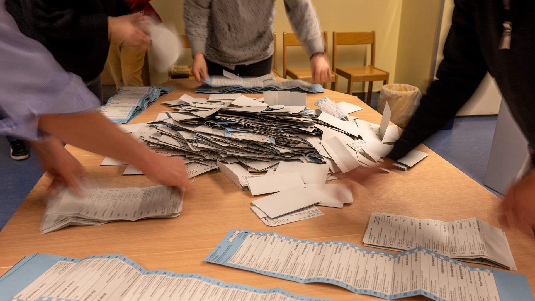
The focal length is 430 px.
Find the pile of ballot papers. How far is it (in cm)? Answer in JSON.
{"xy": [273, 147], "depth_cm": 122.0}
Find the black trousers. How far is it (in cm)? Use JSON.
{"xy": [242, 68], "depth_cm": 196.8}
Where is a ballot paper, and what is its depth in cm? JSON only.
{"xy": [441, 238], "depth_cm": 94.0}
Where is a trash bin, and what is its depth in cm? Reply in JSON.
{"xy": [399, 102], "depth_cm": 323.2}
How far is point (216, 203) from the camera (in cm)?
107.7
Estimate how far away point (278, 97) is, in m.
1.483
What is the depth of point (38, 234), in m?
0.977
